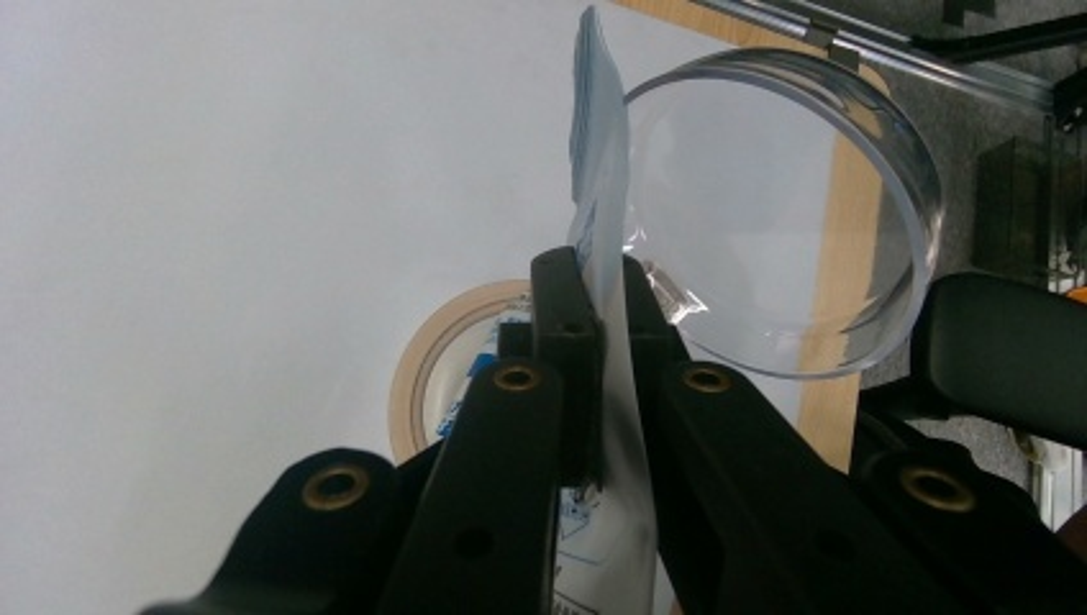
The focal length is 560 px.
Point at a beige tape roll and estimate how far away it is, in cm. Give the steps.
Pixel: (442, 347)
Opposite edges: (390, 442), (487, 285)
Span in the image = √((487 - 390)² + (442 - 285)²) = 185 px
True span ≈ 5.3 cm
Depth = focal length · true span / span in the image = 560 · 5.3 / 185 = 16.0 cm
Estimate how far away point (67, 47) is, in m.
0.257
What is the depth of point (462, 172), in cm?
27.5
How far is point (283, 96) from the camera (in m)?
0.268
